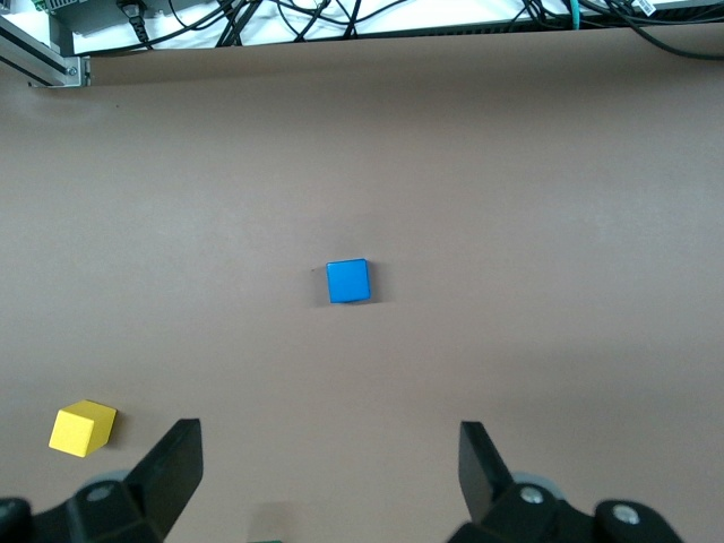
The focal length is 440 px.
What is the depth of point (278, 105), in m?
0.589
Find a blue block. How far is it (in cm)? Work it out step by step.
Location: (346, 281)
Edge pixels: (326, 284), (370, 279)
Size in the image = √((370 - 326)² + (284 - 279)²) = 44 px
Actual size ≈ 5.4 cm
Distance = focal length × actual size / size in the image = 440 × 5.4 / 44 = 54.0 cm
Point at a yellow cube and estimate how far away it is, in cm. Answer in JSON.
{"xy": [80, 427], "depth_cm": 55.0}
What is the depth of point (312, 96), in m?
0.587
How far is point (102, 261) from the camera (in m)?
0.601
